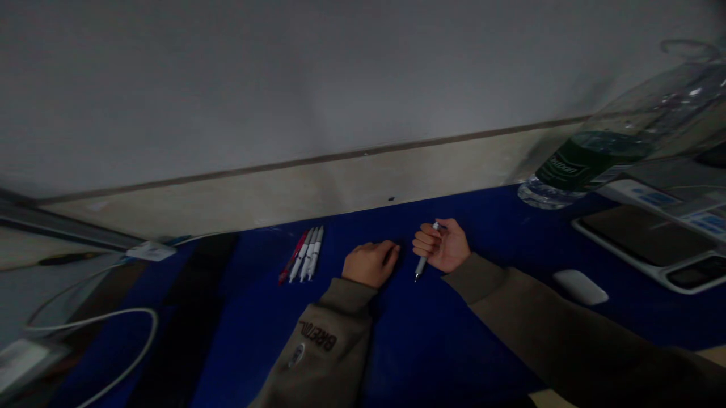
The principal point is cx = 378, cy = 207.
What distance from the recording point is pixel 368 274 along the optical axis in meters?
0.283

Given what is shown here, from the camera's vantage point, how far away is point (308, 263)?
0.352m

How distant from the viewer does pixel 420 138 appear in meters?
0.317

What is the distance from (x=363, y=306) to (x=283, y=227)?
0.289 m

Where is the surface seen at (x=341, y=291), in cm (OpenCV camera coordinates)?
(-5.5, 16.7, 27.5)

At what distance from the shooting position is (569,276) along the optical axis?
286 mm

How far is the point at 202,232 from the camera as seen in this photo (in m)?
0.433

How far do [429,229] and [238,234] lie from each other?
17.09 inches

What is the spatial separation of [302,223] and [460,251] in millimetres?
344

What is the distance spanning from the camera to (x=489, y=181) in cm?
46.0

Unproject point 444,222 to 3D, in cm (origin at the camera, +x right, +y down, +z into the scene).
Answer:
(11.8, 3.7, 32.7)

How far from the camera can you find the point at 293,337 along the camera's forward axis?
0.256 meters

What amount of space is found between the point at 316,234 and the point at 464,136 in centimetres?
38.5

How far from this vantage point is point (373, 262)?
0.952 feet

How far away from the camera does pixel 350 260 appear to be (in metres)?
0.310

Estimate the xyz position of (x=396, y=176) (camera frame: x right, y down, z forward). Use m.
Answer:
(0.037, -0.081, 0.378)

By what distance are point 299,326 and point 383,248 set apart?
0.183 m

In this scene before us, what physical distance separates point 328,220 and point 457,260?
290 mm
